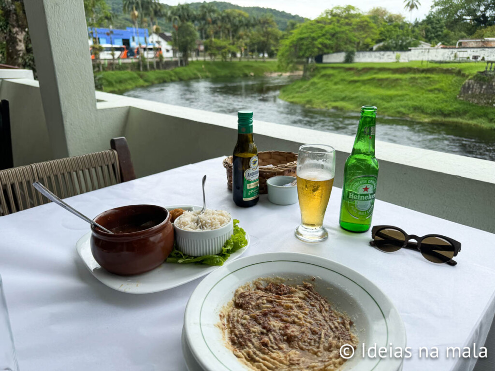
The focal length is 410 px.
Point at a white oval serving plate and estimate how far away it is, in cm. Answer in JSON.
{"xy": [154, 276], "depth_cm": 61.5}
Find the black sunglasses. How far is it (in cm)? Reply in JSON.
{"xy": [423, 244], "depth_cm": 69.8}
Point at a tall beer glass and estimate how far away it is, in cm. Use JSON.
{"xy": [314, 189], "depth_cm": 71.1}
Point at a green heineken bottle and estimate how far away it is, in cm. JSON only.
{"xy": [361, 176], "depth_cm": 71.3}
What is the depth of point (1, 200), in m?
0.917
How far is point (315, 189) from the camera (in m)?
0.709
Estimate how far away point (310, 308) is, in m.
0.545
